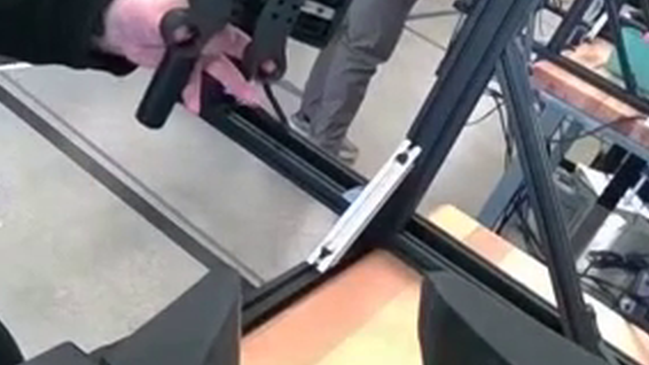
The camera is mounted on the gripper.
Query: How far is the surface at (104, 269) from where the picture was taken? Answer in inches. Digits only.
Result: 72.7
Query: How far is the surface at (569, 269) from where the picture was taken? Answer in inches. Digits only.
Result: 26.5
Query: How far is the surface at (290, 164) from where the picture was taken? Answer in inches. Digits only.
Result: 31.5
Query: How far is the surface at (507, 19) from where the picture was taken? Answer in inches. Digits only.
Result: 25.5
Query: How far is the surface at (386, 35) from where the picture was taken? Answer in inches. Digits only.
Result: 94.8
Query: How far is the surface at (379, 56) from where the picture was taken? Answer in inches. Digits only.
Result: 98.6
